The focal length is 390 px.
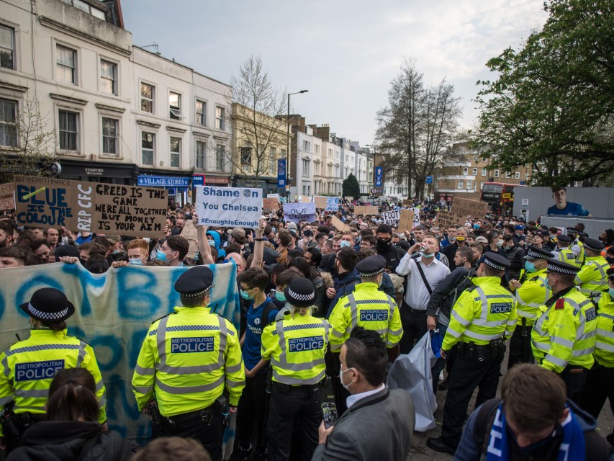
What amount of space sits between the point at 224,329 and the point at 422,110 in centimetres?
3760

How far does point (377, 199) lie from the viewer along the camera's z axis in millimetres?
50407

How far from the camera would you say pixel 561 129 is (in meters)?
15.5

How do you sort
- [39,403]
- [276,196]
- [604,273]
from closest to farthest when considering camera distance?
[39,403]
[604,273]
[276,196]

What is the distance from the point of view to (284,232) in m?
7.48

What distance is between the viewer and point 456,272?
5068mm

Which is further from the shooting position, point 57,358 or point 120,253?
point 120,253

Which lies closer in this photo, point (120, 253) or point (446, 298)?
point (446, 298)

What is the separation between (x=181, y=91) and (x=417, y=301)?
87.1 feet

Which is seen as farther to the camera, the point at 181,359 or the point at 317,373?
the point at 317,373

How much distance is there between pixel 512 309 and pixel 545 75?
15.2 meters

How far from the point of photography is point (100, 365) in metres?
3.97

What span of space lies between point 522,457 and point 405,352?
3.99 metres

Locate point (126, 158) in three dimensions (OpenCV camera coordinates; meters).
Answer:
(-11.09, -4.44, 23.58)

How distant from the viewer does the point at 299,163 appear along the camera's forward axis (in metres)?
52.5

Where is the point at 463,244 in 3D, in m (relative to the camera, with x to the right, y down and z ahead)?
(3.46, 0.31, 8.54)

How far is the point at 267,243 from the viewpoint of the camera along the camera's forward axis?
312 inches

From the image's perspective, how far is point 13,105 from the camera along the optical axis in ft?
58.4

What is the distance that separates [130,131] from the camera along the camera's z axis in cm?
2382

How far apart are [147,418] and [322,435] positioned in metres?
2.65

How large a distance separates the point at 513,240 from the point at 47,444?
972 centimetres

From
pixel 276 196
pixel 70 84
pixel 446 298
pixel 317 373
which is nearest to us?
pixel 317 373

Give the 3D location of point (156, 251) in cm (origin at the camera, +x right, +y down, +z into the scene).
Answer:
(-311, 44, 793)
